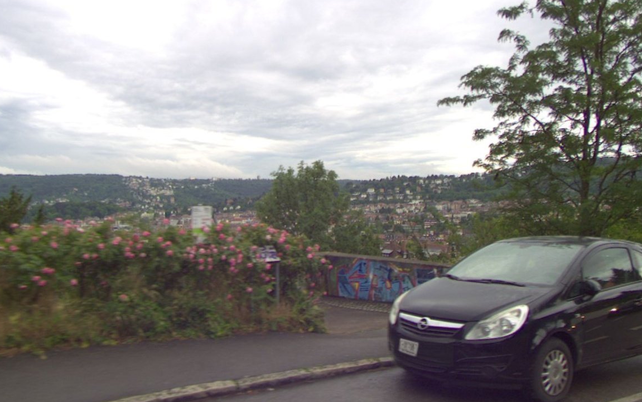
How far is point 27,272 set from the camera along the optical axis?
18.9 ft

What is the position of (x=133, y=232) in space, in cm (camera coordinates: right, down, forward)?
(-242, 38, 690)

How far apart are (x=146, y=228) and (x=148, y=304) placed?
3.05ft

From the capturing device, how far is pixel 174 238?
7.21 meters

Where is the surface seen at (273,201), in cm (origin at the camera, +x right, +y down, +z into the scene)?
(-227, 4, 2612)

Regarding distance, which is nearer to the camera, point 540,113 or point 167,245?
point 167,245

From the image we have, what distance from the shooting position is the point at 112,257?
254 inches

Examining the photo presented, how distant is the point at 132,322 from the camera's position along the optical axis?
6.31m

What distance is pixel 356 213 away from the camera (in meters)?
26.9

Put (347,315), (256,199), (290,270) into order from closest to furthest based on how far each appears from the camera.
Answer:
(290,270) → (347,315) → (256,199)

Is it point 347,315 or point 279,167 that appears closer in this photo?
point 347,315

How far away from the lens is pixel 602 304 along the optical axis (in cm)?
545

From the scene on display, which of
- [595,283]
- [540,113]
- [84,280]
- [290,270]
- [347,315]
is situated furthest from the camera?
[540,113]

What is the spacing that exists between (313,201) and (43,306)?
20287mm

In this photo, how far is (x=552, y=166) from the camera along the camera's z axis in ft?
60.1

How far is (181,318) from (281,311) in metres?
1.69

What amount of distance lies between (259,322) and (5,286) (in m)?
3.26

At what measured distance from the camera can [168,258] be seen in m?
6.64

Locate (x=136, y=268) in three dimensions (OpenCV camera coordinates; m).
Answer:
(-2.45, 0.85, 7.14)

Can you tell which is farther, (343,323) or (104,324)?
(343,323)

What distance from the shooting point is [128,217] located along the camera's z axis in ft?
22.1

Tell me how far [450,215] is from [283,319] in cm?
1114

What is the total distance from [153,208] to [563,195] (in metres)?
15.4
